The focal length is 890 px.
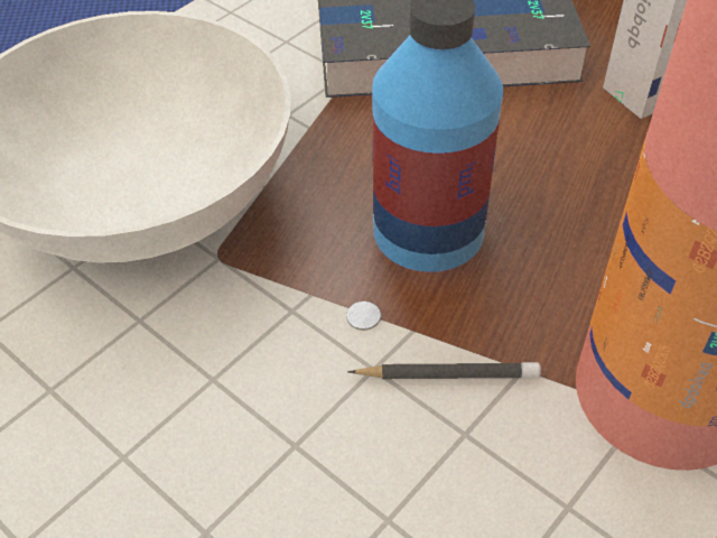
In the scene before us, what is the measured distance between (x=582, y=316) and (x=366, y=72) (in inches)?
8.85

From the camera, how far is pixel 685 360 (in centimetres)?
35.8

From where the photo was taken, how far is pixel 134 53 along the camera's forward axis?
1.870ft

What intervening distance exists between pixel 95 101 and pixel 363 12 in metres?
0.192

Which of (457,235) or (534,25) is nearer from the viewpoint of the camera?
(457,235)

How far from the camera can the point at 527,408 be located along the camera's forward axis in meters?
0.442

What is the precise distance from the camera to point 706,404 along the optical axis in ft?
1.228

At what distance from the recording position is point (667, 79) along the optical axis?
308 millimetres

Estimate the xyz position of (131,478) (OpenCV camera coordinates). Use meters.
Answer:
(-0.108, 0.099, 0.421)

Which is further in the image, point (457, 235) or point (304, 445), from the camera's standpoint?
point (457, 235)

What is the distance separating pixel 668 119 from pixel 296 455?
0.231 meters

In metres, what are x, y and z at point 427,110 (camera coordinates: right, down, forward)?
(0.033, -0.075, 0.419)

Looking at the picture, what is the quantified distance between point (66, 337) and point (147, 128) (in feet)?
0.535

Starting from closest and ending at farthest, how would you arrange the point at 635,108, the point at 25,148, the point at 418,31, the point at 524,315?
the point at 418,31
the point at 524,315
the point at 25,148
the point at 635,108

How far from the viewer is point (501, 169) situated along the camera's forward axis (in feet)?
1.817

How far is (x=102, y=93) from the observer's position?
57.1 centimetres

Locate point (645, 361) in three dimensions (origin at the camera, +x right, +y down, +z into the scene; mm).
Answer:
(121, 39, 373)

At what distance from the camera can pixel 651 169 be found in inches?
12.83

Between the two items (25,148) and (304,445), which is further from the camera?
(25,148)

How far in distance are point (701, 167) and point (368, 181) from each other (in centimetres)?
27.6

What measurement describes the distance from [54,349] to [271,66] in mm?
203

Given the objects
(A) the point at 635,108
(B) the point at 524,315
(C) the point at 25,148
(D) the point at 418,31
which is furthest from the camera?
(A) the point at 635,108

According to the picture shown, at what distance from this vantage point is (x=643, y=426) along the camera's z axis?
0.402 meters
